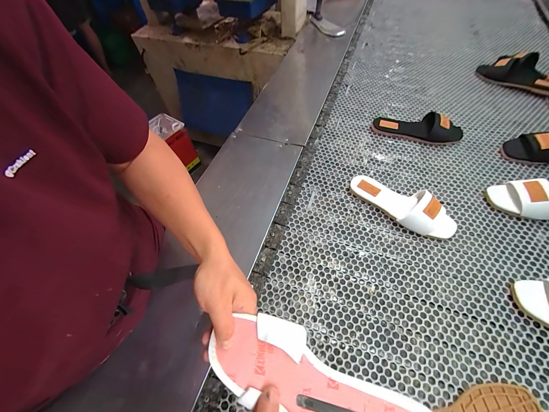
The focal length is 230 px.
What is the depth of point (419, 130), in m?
0.691
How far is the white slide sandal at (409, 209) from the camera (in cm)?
57.2
